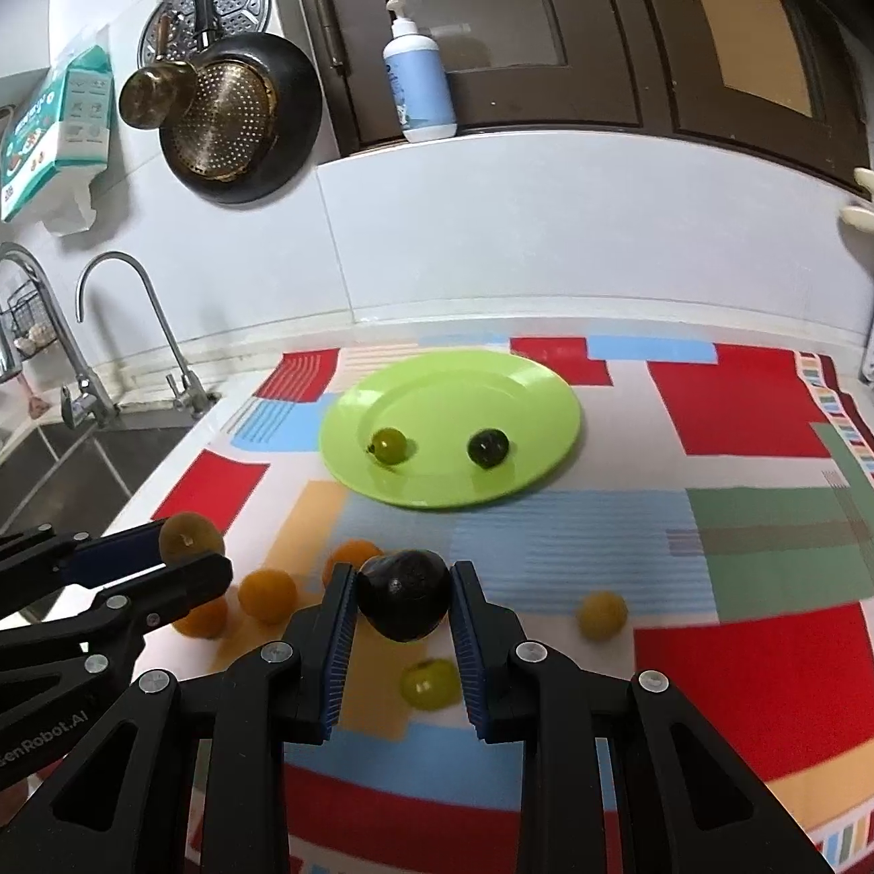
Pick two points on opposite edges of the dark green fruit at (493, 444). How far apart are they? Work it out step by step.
Physical size: about 3.0 cm
Edges: (470, 457), (507, 438)
Apparent size = sqrt((507 - 470)^2 + (457 - 438)^2) = 42 px
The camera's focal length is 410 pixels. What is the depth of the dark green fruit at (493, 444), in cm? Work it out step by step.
Distance from the camera = focal length * physical size / apparent size = 410 * 3.0 / 42 = 29.3 cm
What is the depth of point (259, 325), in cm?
52.4
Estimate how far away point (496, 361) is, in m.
0.395
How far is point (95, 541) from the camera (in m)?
0.127
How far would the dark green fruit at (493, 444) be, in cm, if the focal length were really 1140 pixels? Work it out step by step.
Distance from the camera = focal length * physical size / apparent size = 1140 * 3.0 / 42 = 81.4 cm
